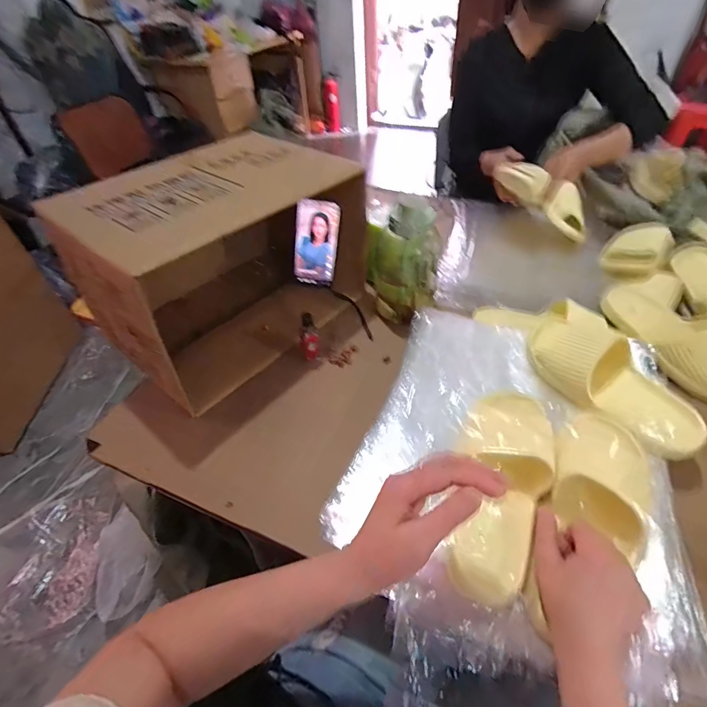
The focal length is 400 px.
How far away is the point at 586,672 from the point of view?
33.0 centimetres

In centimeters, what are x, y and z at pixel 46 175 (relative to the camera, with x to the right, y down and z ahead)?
(-115.8, -67.3, 153.1)

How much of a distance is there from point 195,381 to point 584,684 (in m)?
0.560

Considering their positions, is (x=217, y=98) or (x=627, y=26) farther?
(x=217, y=98)

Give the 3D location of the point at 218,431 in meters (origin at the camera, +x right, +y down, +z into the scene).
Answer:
(-0.199, 0.115, 0.589)

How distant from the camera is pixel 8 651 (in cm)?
107.5

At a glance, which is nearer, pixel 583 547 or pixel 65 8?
pixel 583 547

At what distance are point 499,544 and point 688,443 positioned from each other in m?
0.269

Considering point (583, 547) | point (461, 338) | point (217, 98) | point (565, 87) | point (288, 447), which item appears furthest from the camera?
point (217, 98)

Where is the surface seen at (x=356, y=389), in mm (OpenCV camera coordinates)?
(4, 56, 626)

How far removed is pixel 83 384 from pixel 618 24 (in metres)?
3.059

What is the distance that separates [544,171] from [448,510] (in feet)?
2.823

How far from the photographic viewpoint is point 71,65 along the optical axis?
1462mm

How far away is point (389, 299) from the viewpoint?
728 mm

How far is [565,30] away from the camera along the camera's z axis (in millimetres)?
956

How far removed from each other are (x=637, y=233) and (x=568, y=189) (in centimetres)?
18.2

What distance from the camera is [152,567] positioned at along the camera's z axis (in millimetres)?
1029

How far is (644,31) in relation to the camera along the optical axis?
79.44 inches

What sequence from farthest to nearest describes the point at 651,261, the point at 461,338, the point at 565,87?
the point at 565,87, the point at 651,261, the point at 461,338

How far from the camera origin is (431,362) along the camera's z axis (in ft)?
1.962

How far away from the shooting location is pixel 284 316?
29.23 inches

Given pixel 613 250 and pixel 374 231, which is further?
pixel 613 250

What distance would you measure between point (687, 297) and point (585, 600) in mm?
608
